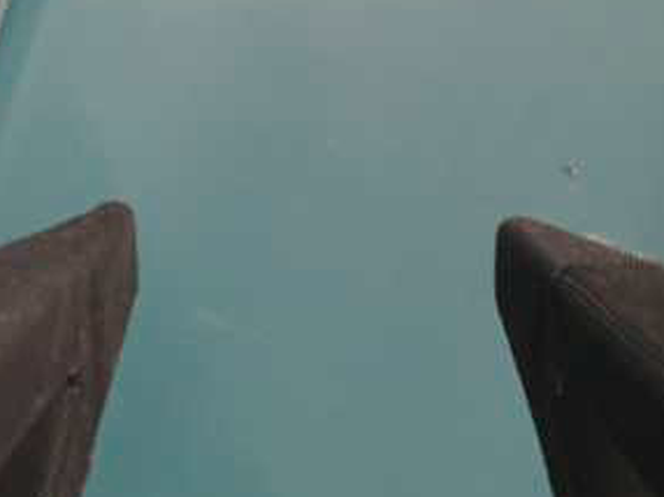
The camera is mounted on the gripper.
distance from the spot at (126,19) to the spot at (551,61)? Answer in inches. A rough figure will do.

3

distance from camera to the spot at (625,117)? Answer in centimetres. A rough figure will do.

30

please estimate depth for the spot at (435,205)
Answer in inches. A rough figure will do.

11

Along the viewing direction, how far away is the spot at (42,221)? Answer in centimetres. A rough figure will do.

28

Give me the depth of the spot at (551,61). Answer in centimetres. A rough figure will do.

31

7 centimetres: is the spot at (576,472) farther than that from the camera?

yes

